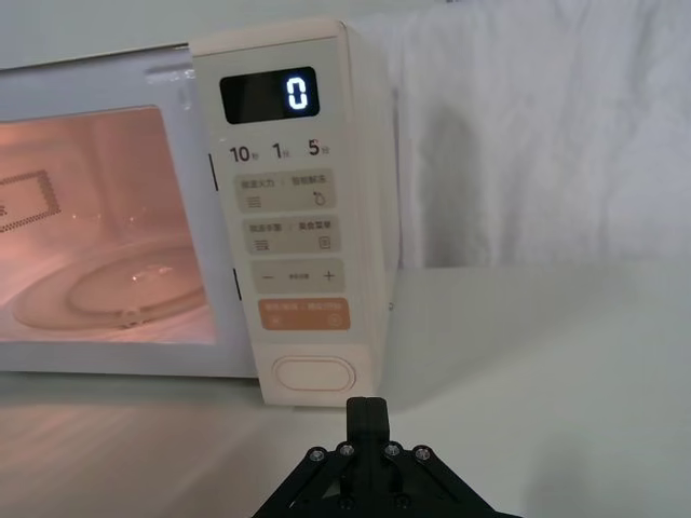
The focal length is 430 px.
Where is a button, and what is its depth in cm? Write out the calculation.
Pixel: (298, 372)
Edge pixels: (274, 373), (354, 373)
Apparent size = 354 - 274 = 80 px
Physical size: about 5.6 cm
Depth = focal length * physical size / apparent size = 430 * 5.6 / 80 = 30.1 cm
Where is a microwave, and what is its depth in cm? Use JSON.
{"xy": [200, 205], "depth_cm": 25.5}
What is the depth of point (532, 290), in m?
0.455
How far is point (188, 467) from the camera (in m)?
0.275
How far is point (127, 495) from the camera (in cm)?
25.9
